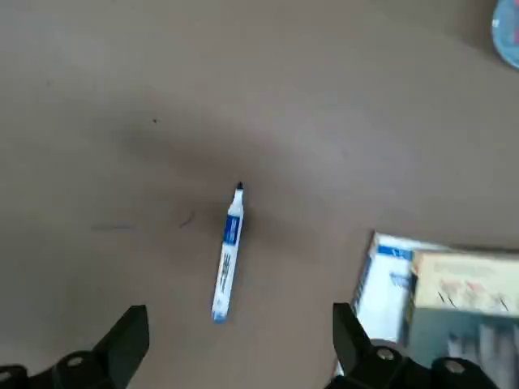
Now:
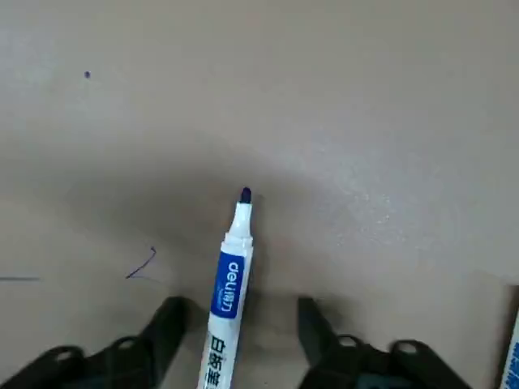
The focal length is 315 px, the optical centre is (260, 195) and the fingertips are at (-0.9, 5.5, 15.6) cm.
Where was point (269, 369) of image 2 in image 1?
[252, 263]
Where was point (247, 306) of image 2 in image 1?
[241, 238]
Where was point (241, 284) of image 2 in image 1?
[238, 229]
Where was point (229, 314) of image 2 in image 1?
[232, 242]
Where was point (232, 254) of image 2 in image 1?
[233, 215]
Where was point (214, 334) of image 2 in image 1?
[225, 252]
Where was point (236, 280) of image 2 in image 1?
[235, 227]
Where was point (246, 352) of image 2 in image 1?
[241, 258]
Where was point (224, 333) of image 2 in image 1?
[230, 251]
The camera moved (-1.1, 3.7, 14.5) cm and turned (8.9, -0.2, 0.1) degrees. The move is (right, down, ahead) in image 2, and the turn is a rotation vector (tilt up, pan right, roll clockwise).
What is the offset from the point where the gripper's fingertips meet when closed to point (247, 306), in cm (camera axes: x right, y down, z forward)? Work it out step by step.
In image 1: (241, 238)
Lens distortion: small, but there's too little parallax to triangulate reliably
Depth ≈ 15.1 cm
Right of the camera = (x - centre x) * depth / focal length = (247 - 260) * 15.1 / 315 = -0.6 cm
Down from the camera = (y - centre y) * depth / focal length = (306 - 195) * 15.1 / 315 = 5.3 cm
Offset = (right, down, depth) - fingertips = (-0.6, 5.3, 15.1) - (-0.9, 5.5, 15.6) = (0.3, -0.2, -0.5) cm
Between the fingers? yes
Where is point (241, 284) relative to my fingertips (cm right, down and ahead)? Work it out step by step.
In image 1: (238, 229)
Lens distortion: small
Corrected for the turn = (238, 229) rotated by (-8.9, 0.2, -0.1) degrees = (239, 280)
Shift in y = 280 - 284 = -4 px, too small to triangulate
Depth ≈ 14.0 cm
Right of the camera = (x - centre x) * depth / focal length = (241 - 260) * 14.0 / 315 = -0.8 cm
Down from the camera = (y - centre y) * depth / focal length = (284 - 195) * 14.0 / 315 = 4.0 cm
Offset = (right, down, depth) - fingertips = (-0.8, 4.0, 14.0) - (-0.9, 5.5, 15.6) = (0.1, -1.5, -1.6) cm
Between the fingers? maybe
